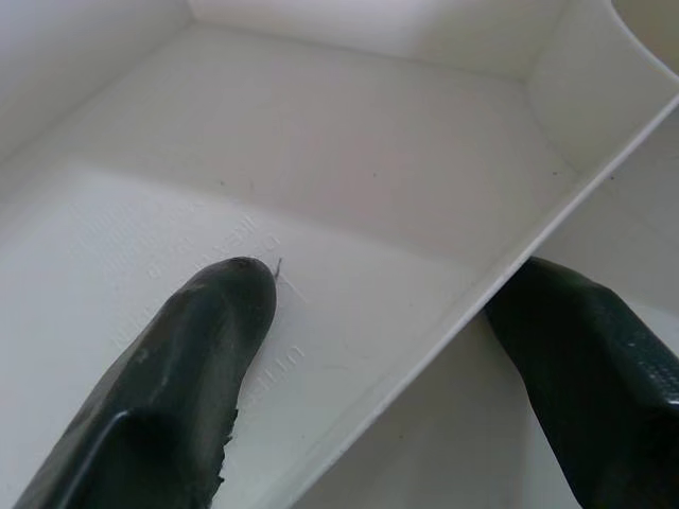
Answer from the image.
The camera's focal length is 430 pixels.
camera depth of point (97,165):
15.2cm
depth to point (84,270):
12.8cm
point (150,338) distance from viewpoint:
6.3cm
sensor-to-point (210,449) distance:
6.6cm
point (207,206) z distance from camera:
13.2cm
point (604,366) z distance from camera:
6.3cm
distance from point (97,165) to point (150,338):
11.5cm
